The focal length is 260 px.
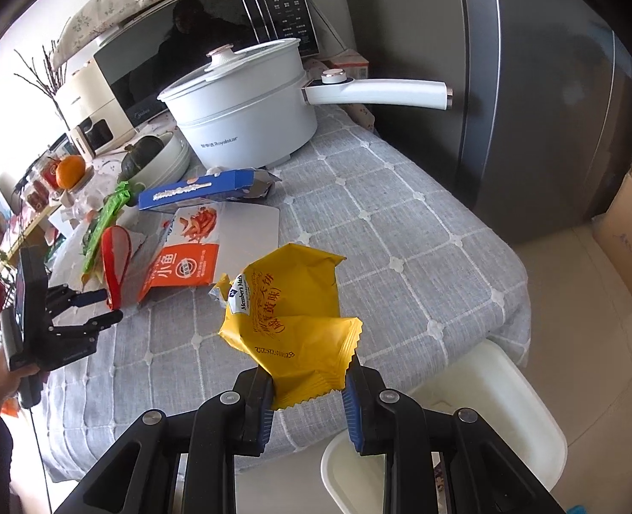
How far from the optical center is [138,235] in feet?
1.214

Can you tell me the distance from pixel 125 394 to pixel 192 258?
18.4 centimetres

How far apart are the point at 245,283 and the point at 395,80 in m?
0.345

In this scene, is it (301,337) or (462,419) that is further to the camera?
(301,337)

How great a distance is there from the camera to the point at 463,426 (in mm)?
57

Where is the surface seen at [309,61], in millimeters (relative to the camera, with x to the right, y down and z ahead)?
(-13, -475, 508)

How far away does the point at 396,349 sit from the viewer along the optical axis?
196mm

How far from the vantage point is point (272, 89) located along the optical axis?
29.8cm

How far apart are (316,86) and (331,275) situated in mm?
311

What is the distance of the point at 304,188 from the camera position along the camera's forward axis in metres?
0.343

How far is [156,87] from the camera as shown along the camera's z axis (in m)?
0.407

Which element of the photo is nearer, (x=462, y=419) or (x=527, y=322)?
(x=462, y=419)

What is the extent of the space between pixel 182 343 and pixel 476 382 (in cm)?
34.0

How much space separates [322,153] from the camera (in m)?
0.388

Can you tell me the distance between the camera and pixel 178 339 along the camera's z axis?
9.71 inches

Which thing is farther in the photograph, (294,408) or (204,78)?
(204,78)

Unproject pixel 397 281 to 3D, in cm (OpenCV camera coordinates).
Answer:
(7.5, 2.2, 23.2)

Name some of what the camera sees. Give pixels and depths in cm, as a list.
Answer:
- stool (499, 407): 22.4 cm
- pumpkin (141, 151): 39.2 cm
- pot (243, 113): 30.6 cm
- bowl (176, 153): 42.2 cm
- box (205, 188): 27.2 cm
